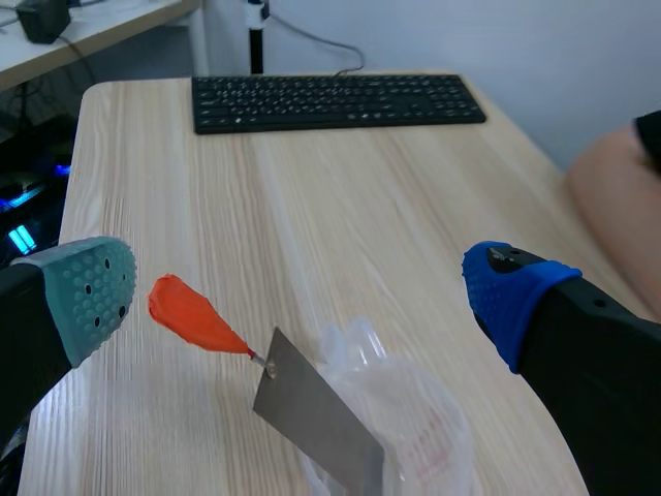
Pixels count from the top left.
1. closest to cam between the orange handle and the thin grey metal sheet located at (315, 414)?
The orange handle.
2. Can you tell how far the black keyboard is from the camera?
~56.3 centimeters.
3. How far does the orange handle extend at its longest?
~4.5 centimeters.
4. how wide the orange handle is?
~1.6 centimeters.
